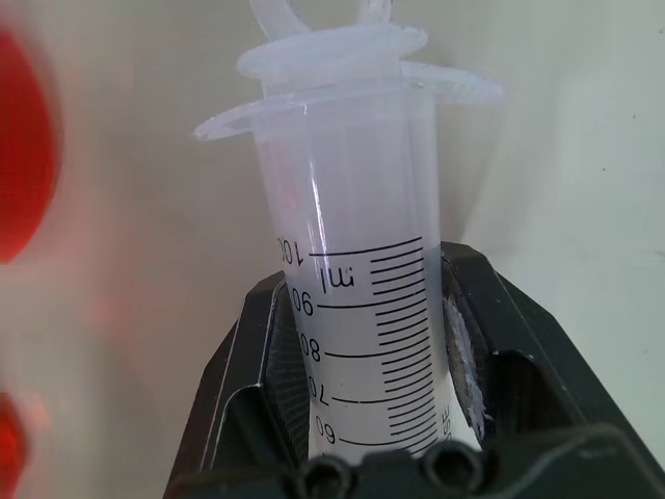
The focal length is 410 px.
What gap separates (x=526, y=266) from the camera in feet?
0.32

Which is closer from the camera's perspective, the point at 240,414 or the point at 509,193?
the point at 240,414

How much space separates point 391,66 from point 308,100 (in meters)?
0.02

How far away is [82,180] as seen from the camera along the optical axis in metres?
0.10

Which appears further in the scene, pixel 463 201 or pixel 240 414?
pixel 463 201

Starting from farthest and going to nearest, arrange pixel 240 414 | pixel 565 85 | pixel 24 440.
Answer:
pixel 24 440 → pixel 565 85 → pixel 240 414

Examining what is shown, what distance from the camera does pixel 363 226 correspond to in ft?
0.24

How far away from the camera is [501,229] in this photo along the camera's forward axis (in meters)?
0.10

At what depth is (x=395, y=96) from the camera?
7.1 centimetres

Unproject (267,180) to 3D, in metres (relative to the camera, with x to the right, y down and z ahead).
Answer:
(-0.012, -0.014, 0.080)

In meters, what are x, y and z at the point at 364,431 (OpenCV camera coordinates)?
(0.008, 0.037, 0.084)

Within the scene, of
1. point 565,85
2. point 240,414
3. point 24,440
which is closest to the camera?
point 240,414

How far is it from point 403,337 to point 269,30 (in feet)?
0.21

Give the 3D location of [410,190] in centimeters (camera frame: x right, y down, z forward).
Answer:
(1.5, -1.1, 7.4)

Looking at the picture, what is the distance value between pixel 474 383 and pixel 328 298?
29mm

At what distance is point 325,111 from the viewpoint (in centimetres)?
7.0

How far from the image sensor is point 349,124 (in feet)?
0.23

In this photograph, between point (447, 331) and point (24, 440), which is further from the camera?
point (24, 440)

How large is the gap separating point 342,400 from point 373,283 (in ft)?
0.09

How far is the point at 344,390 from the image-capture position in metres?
0.08

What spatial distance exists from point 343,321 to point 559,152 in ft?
0.21

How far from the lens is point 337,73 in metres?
0.07

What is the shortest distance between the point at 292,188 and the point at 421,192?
2.4cm
